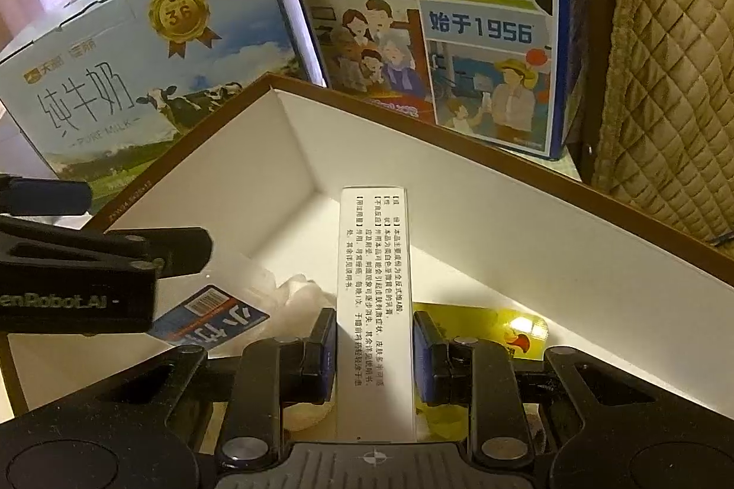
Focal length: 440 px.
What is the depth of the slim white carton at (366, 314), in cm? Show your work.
Physical size ≈ 2.3 cm
Edges: (337, 314), (412, 314)
Size in the image = 412 - 337 = 75 px
Depth = focal length × physical size / size in the image = 440 × 2.3 / 75 = 13.5 cm
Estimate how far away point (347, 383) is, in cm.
12.5
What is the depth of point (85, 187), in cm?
20.7
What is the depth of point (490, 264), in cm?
25.7
